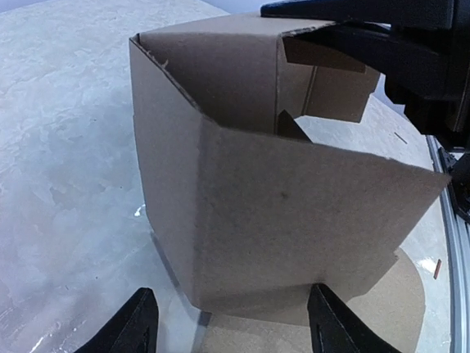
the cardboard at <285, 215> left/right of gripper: right
